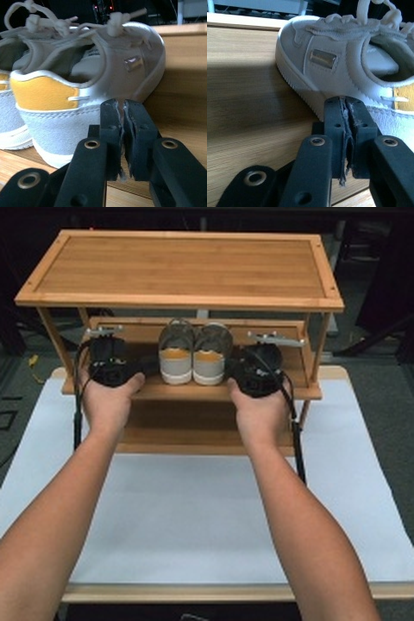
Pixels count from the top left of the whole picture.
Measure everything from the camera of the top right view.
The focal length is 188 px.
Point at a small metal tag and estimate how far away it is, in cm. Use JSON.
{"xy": [323, 59], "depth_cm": 12.0}
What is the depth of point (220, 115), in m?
0.118
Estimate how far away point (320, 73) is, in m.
0.117
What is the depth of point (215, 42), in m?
0.165
